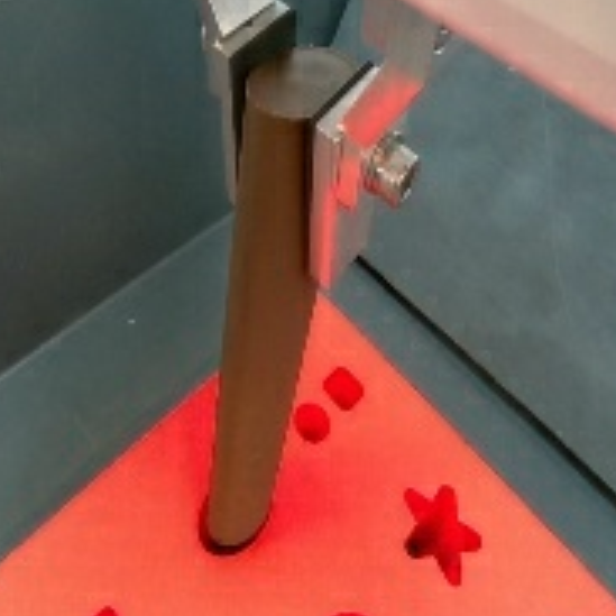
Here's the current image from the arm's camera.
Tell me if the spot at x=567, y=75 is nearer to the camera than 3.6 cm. No.
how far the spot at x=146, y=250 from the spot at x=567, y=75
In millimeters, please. Approx. 315 mm.
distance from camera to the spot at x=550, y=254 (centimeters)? Approx. 35.3 cm.
